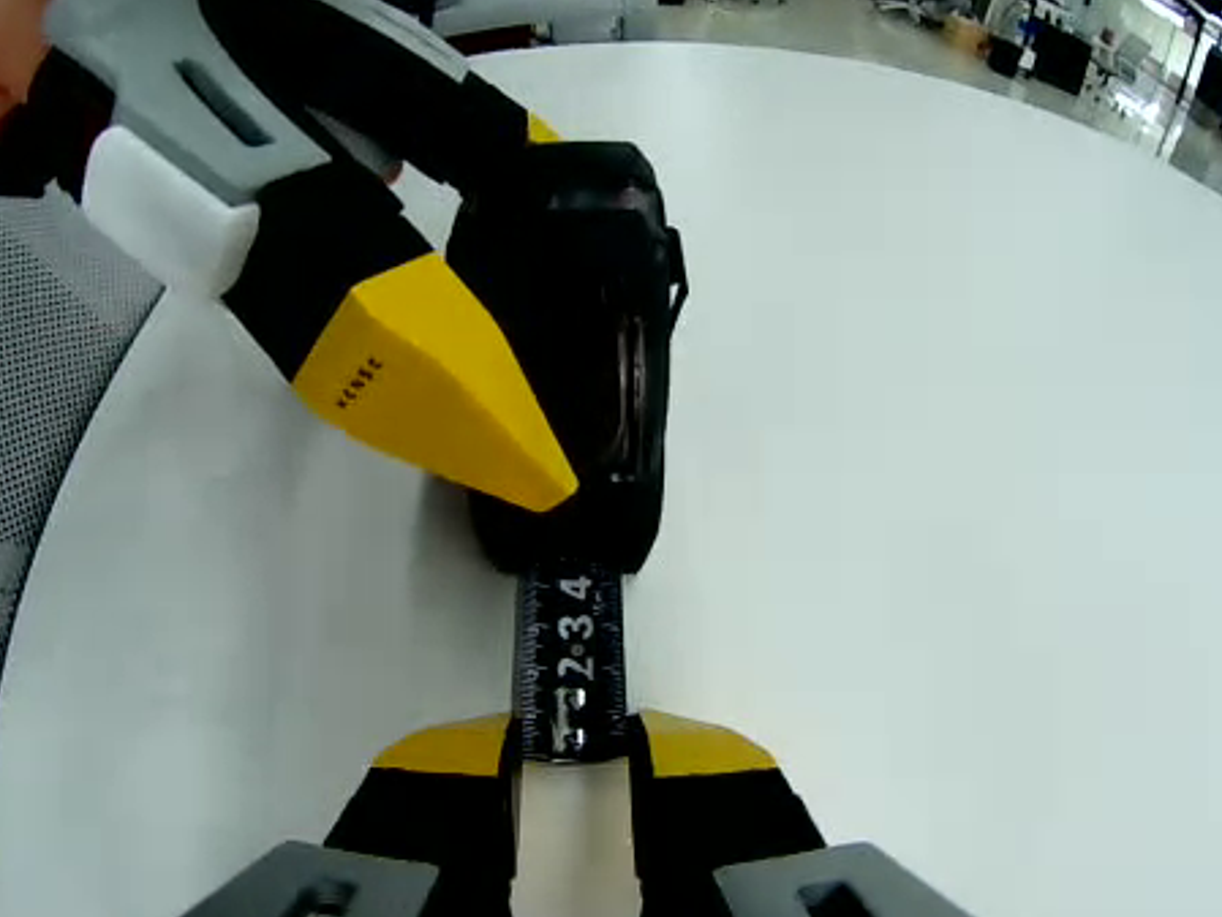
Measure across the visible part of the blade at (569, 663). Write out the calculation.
True span ≈ 2.3 cm
Opposite edges: (518, 663), (624, 663)
Span in the image = 624 - 518 = 106 px
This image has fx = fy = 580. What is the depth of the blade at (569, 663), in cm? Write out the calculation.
Depth = focal length × true span / span in the image = 580 × 2.3 / 106 = 12.6 cm
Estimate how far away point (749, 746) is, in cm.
8.7
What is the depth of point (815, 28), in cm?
288.6
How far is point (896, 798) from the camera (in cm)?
10.3
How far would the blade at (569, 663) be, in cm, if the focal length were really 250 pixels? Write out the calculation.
Depth = focal length × true span / span in the image = 250 × 2.3 / 106 = 5.4 cm
